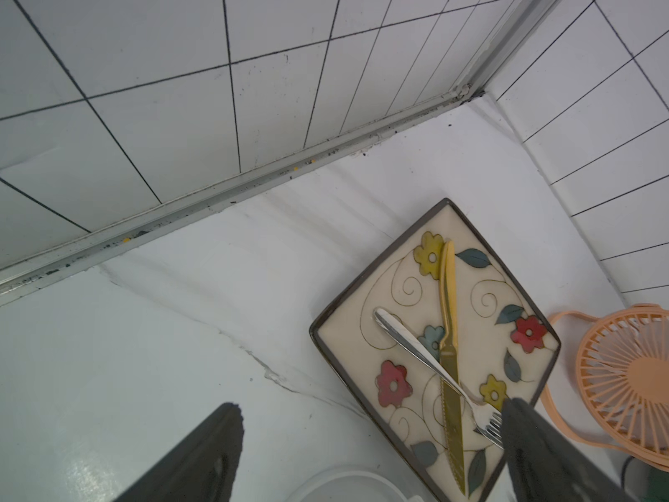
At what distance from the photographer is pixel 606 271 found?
0.406 metres

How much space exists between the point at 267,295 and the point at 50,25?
0.188m

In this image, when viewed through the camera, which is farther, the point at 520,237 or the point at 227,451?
the point at 520,237

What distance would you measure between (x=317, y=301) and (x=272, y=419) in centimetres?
9.4

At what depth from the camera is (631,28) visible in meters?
0.294

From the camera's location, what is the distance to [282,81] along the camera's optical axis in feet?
0.824

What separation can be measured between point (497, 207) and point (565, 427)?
25.5 centimetres

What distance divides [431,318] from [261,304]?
16.2cm

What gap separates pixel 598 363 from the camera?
31.1cm

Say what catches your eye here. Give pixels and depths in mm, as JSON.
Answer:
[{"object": "flowered plate", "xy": [380, 278], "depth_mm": 268}]

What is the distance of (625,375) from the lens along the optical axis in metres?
0.289

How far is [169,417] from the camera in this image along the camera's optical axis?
21.5cm

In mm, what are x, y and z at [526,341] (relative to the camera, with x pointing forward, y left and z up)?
(310, -223, -98)

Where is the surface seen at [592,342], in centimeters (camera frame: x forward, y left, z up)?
(31.7, -31.3, -10.4)

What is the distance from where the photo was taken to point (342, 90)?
29.7 cm

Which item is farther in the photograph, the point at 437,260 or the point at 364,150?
the point at 364,150

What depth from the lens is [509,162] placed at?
0.404 m

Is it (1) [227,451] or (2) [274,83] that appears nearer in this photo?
(1) [227,451]
